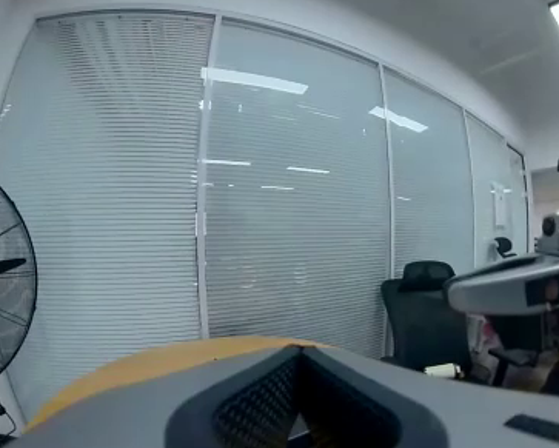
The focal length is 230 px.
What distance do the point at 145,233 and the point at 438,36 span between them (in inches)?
117.28

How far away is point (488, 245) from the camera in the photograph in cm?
174.7

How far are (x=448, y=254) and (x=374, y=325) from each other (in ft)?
2.801

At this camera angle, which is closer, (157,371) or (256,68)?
(157,371)

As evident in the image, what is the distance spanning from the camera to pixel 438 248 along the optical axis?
1.473 m

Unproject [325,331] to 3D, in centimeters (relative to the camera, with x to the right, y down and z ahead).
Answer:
(24.9, 59.1, 117.6)

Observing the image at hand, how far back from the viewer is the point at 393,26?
147.1 centimetres

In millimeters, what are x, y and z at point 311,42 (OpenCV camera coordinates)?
(181, -1118, 1216)

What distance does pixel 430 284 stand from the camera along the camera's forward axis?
1.146m

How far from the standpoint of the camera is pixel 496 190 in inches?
72.21

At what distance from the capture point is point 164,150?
3.149 ft

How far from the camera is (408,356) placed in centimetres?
98.1

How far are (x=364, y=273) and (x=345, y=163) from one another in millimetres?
633

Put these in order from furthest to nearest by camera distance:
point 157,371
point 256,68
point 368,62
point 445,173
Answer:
1. point 445,173
2. point 368,62
3. point 256,68
4. point 157,371

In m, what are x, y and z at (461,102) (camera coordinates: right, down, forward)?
(1.684, -1.176, 1.690)

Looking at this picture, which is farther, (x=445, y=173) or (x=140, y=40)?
(x=445, y=173)

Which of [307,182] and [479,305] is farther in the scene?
[307,182]

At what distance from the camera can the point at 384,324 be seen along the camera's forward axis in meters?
1.298

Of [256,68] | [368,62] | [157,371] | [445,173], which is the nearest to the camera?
[157,371]

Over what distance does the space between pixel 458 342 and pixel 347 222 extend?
0.906m

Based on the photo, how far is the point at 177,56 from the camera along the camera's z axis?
98.3 centimetres

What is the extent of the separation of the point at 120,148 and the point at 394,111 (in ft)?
5.280

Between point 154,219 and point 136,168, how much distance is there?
23.7 centimetres
